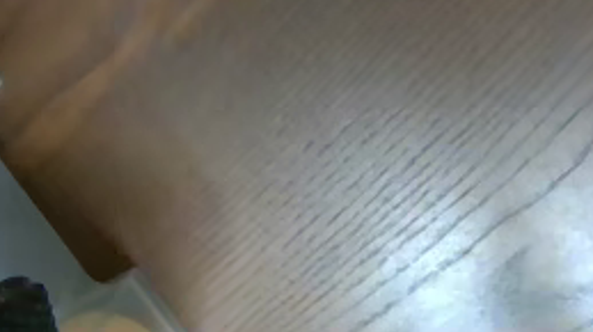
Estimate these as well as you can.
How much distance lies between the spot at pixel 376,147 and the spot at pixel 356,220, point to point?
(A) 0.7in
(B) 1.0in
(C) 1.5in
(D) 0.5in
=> C
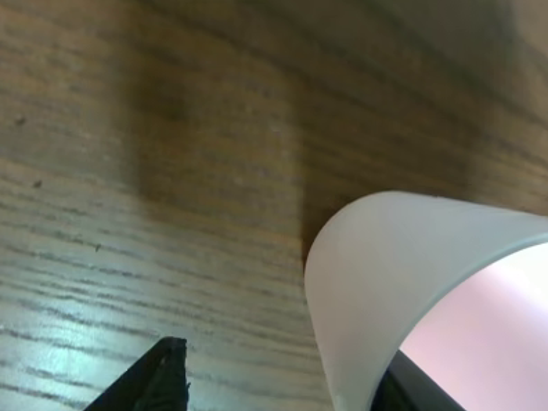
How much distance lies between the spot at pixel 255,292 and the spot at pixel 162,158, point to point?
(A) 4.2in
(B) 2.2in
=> B
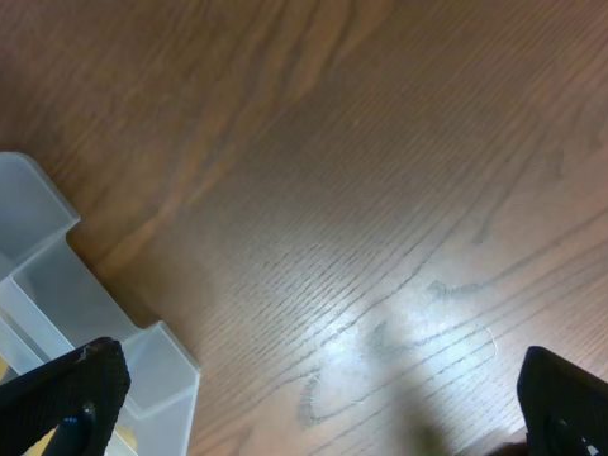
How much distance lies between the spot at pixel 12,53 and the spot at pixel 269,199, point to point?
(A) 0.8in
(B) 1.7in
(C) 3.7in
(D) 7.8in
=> D
